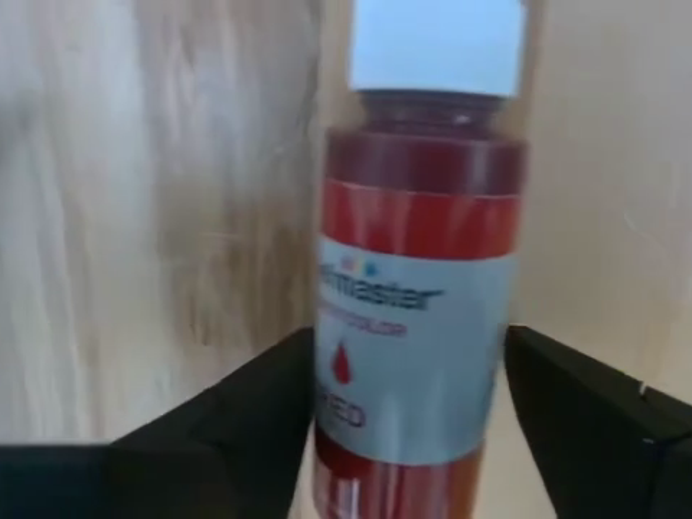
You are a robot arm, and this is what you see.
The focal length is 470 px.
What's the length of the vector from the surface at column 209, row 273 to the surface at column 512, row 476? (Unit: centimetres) 9.5 centimetres
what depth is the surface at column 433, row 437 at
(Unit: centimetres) 7.7 centimetres
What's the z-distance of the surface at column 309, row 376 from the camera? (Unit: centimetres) 9.4 centimetres
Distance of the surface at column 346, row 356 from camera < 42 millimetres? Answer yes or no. no
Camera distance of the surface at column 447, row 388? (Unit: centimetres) 7.6 centimetres
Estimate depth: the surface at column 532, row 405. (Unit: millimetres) 89 millimetres
